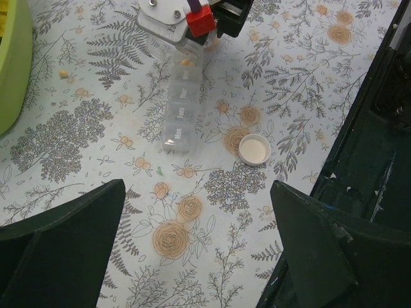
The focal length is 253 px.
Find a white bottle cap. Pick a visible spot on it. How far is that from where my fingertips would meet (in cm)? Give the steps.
Where the fingertips would meet: at (197, 187), depth: about 14.9 cm
White bottle cap: at (254, 149), depth: about 32.1 cm
Ahead = object depth - fingertip depth = 32.1 - 14.9 = 17.2 cm
Right of the fingertips: about 7.1 cm
Down from the fingertips: about -2.6 cm
Distance = sqrt(ahead^2 + right^2 + down^2) = sqrt(17.2^2 + 7.1^2 + (-2.6)^2) = 18.8 cm
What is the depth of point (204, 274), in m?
0.268
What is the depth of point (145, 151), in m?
0.312
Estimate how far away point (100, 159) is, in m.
0.305
